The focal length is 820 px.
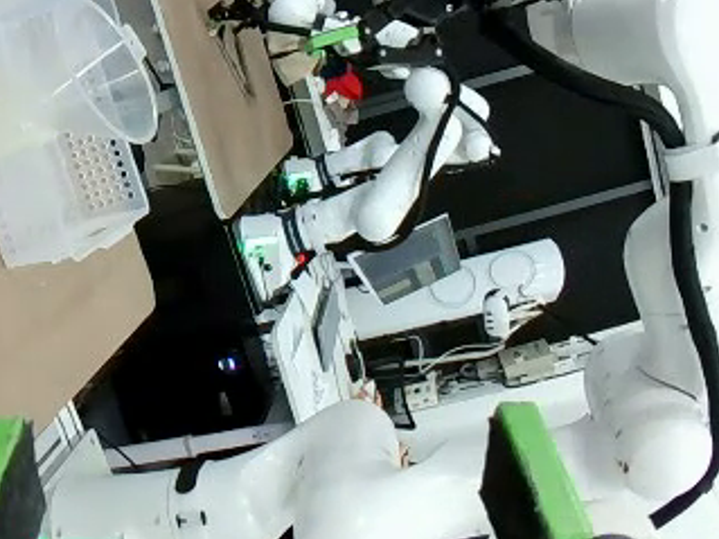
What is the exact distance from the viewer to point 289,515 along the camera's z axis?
2.795 feet

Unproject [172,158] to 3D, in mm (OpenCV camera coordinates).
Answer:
(-615, -362, 2628)

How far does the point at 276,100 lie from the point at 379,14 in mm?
2221

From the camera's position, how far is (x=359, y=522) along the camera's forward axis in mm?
750

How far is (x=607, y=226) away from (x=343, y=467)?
4.187 m

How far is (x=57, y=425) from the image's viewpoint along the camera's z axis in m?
0.885

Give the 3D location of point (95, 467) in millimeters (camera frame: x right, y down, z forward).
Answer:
(-319, 249, 951)

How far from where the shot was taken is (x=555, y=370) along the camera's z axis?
4.606 meters

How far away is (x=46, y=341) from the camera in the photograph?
71.7 cm

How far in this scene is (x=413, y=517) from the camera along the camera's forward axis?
30.14 inches

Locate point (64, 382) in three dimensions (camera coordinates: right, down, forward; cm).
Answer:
(-27.6, 11.0, 73.1)

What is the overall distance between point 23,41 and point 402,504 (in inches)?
21.32

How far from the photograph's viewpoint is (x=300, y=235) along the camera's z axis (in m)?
1.955

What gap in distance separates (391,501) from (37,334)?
36.6 centimetres

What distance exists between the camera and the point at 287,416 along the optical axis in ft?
6.584

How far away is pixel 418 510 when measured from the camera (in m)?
0.768
